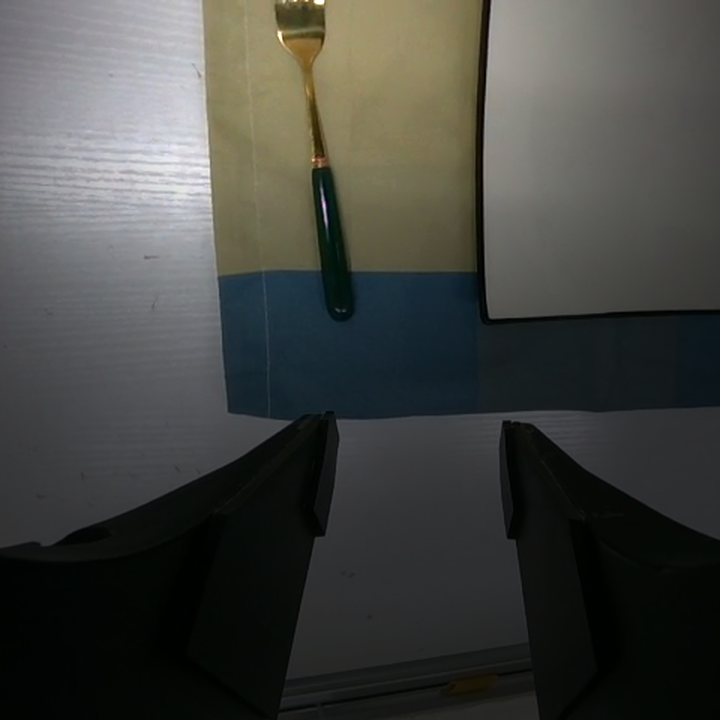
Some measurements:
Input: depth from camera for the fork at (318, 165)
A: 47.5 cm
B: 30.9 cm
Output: B
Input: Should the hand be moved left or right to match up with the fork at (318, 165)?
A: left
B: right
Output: A
